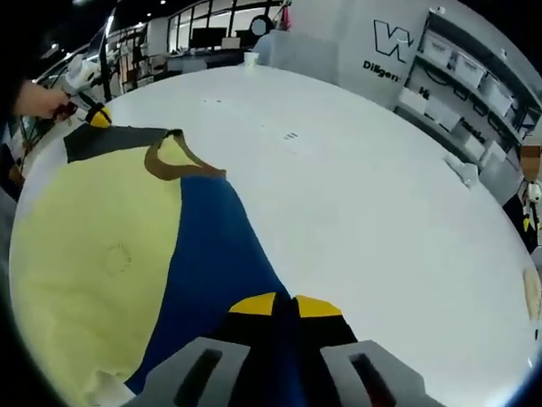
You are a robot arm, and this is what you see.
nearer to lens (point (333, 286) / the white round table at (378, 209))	Point (333, 286).
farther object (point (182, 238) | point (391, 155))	Point (391, 155).
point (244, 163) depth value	0.213 m.
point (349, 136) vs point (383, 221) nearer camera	Point (383, 221).
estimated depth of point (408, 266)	0.144 m.
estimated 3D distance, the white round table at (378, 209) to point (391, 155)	0.174 m.
